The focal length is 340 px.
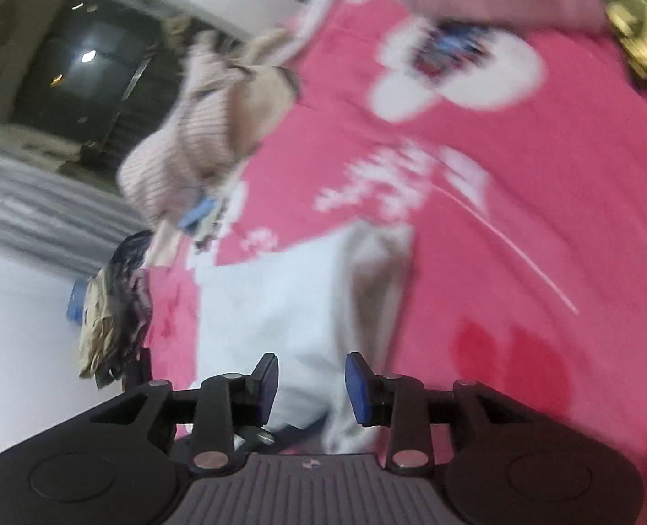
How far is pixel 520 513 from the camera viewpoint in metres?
0.036

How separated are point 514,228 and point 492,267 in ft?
0.078

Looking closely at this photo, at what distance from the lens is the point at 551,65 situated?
154 mm

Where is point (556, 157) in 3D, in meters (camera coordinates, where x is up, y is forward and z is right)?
(0.058, 0.146, 0.125)

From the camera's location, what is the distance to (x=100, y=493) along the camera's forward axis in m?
0.037

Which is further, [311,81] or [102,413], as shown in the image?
[311,81]

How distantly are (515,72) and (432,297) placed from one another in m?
0.161

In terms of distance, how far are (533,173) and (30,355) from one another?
192.0cm

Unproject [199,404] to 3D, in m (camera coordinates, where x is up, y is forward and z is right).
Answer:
(-0.036, 0.078, -0.031)

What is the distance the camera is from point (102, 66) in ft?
7.016

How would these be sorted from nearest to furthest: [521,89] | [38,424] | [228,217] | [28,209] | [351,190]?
1. [521,89]
2. [351,190]
3. [228,217]
4. [38,424]
5. [28,209]

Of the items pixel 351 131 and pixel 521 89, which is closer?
pixel 521 89

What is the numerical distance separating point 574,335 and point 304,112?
330 millimetres

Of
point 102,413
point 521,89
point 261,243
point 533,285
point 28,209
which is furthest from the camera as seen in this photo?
point 28,209

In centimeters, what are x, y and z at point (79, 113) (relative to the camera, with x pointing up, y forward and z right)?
(132.9, 218.2, -207.7)

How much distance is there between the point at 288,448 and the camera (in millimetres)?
199

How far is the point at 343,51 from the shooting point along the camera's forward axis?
1.116 ft

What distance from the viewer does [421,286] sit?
18.9 cm

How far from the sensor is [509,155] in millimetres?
168

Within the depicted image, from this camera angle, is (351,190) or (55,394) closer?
(351,190)

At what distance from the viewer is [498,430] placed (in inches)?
2.39

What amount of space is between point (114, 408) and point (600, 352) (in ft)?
0.581

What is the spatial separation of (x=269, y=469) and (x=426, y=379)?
0.445 ft
